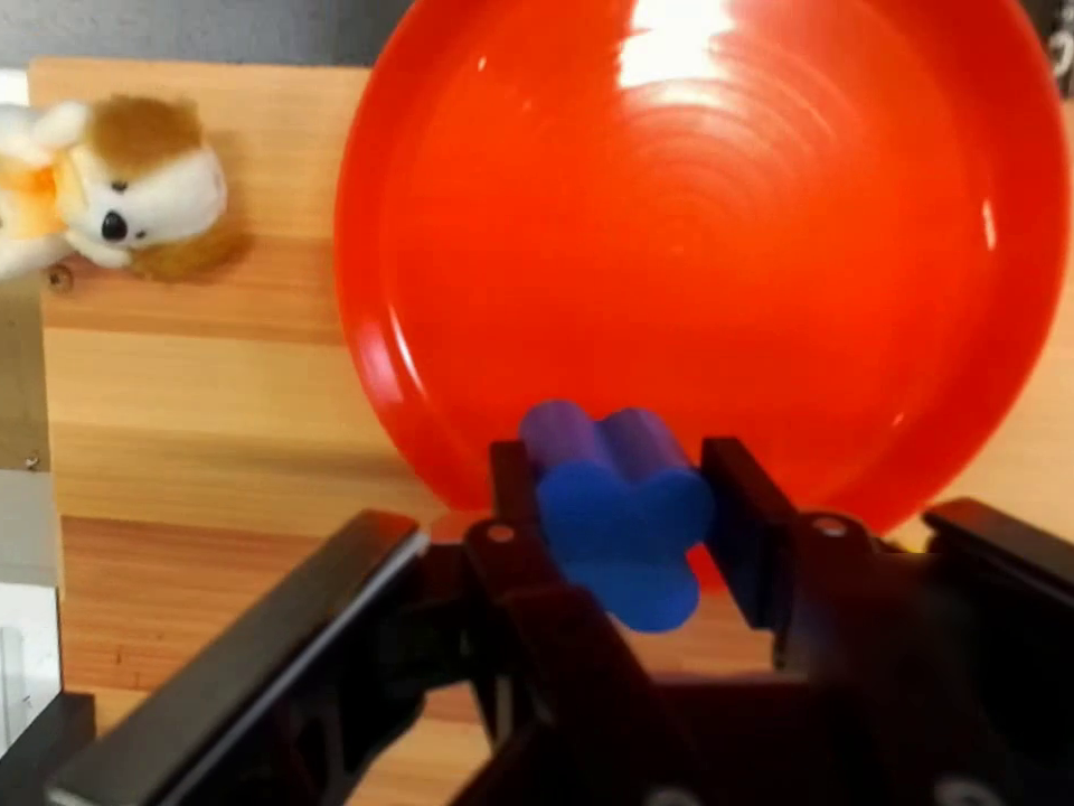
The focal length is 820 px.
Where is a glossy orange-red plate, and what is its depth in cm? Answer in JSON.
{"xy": [689, 258], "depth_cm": 21.8}
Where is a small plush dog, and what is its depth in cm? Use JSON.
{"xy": [109, 190], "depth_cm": 19.9}
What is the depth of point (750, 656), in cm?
23.3
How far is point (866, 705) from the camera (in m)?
0.084
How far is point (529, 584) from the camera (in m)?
0.109
